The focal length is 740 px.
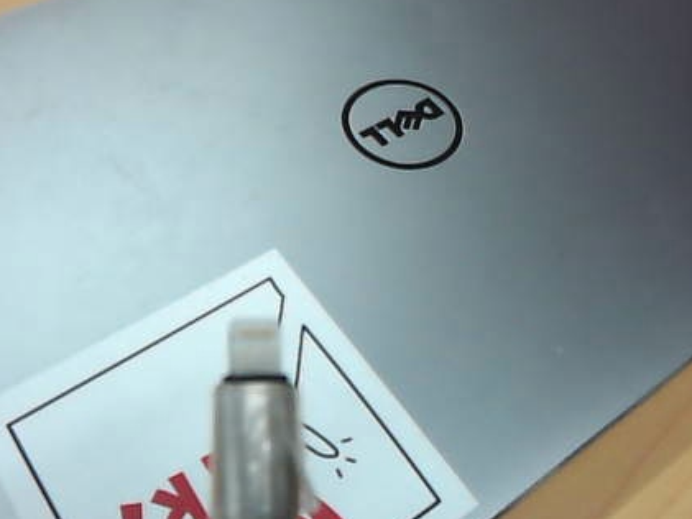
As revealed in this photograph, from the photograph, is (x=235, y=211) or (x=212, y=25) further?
(x=212, y=25)

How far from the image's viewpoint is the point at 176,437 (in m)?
0.183

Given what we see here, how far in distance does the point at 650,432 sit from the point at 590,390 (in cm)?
3.1

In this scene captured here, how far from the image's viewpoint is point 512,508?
187mm

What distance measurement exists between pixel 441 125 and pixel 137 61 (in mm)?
105

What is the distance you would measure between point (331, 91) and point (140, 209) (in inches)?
3.08

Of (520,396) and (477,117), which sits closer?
(520,396)

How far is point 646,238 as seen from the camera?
0.762 feet

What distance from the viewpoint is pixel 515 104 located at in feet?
0.855

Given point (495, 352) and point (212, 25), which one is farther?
point (212, 25)

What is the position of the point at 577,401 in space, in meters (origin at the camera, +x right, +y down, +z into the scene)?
(0.062, 0.038, 0.199)

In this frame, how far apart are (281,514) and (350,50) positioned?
0.701ft

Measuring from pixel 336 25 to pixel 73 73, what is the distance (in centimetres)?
9.3

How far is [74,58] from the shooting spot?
25.3 cm

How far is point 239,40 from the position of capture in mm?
266

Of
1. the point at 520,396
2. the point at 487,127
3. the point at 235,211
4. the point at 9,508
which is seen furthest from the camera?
the point at 487,127

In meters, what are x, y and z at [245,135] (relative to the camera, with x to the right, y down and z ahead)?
(-0.032, -0.040, 0.241)

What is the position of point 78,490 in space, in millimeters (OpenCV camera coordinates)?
(-63, 54, 174)

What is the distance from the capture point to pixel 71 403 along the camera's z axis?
185mm

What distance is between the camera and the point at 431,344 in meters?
0.204

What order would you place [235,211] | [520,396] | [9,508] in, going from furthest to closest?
[235,211] → [520,396] → [9,508]

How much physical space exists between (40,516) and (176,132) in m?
0.123

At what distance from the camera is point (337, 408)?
191 mm
